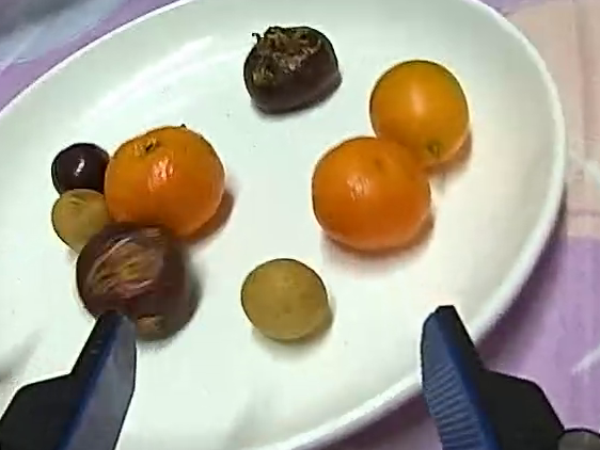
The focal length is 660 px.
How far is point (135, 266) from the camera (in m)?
0.211
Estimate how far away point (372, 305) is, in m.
0.201
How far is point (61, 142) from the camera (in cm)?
31.2
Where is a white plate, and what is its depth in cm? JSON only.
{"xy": [223, 401], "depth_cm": 18.9}
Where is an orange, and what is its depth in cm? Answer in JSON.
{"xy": [372, 194], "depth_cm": 20.2}
